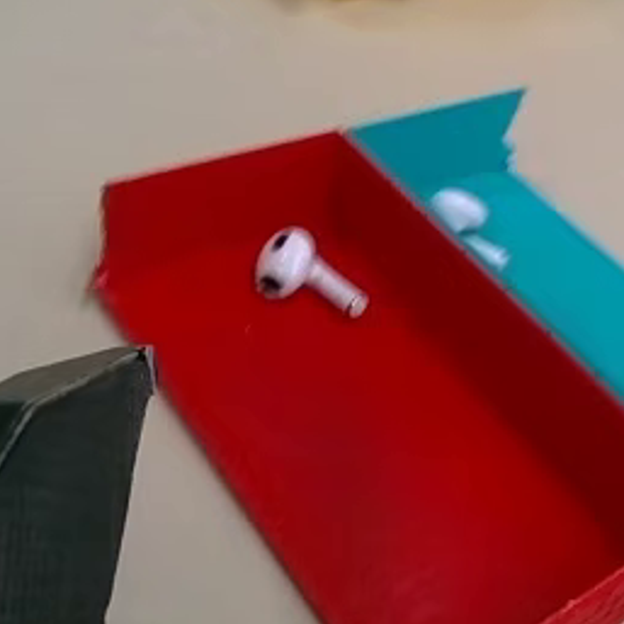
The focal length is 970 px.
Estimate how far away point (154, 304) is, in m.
0.266
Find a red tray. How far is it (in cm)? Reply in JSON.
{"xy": [464, 503], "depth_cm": 24.2}
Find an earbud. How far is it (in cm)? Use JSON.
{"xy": [290, 265], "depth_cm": 27.2}
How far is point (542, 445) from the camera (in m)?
0.255
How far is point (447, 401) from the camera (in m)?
0.265
